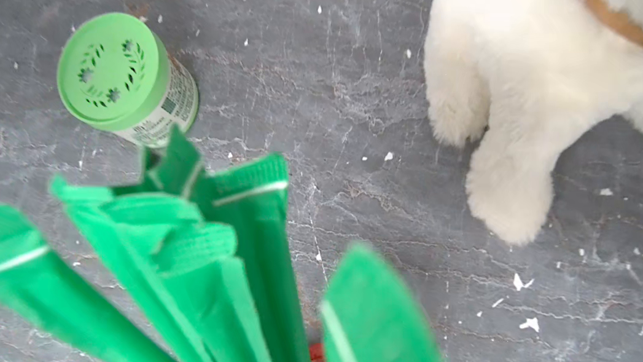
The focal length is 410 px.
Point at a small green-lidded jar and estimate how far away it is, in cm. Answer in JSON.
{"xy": [128, 90], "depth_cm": 24.8}
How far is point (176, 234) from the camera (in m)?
0.070
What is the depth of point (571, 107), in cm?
17.3
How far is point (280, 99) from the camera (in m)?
0.288
